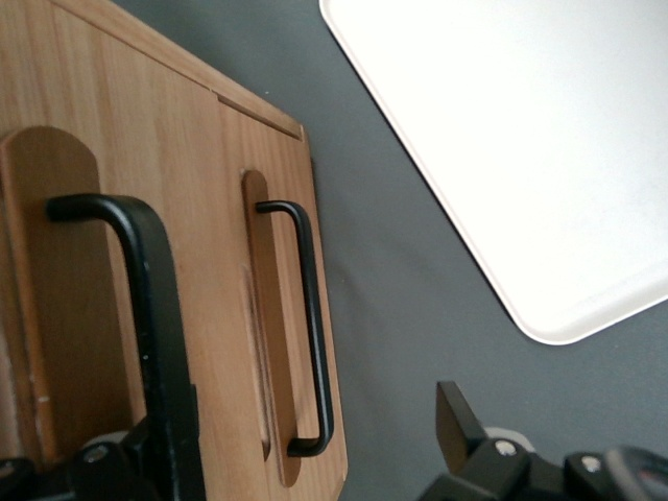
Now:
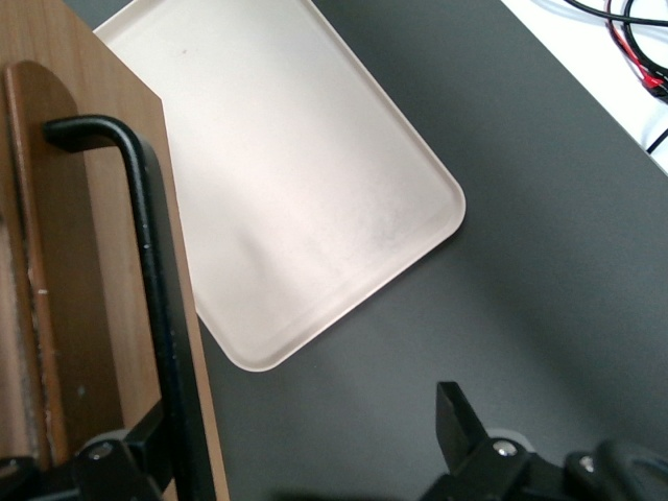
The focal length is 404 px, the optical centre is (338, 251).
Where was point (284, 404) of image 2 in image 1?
[576, 382]
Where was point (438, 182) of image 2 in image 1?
out of view
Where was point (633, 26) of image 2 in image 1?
out of view
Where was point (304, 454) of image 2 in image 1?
[594, 438]
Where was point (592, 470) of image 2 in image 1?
on the gripper
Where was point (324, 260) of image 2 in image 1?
[649, 224]
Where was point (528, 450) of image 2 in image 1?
on the gripper
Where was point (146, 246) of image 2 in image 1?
moved
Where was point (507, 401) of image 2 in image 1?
out of view
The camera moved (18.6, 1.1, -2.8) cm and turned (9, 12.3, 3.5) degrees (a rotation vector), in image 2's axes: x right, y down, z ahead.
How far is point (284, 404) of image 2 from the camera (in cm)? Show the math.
Match in image 1: (576, 382)
Lens distortion: small
Corrected for the turn = (576, 382) rotated by (-9, -12.3, -3.5) degrees = (490, 427)
Disparity in x = 490 − 284 = 206 px
Pixels from centre = 490 − 338 = 152 px
Depth = (focal length × move right − pixels from centre × move ahead) / disparity = (404 × 18.6 − 152 × (-2.8)) / 206 = (7514.4 − (-425.6)) / 206 = 7940 / 206 = 38.5 cm
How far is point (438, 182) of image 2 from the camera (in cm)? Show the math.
Match in image 1: out of view, so can't triangulate
Depth by eye ≈ 38.6 cm
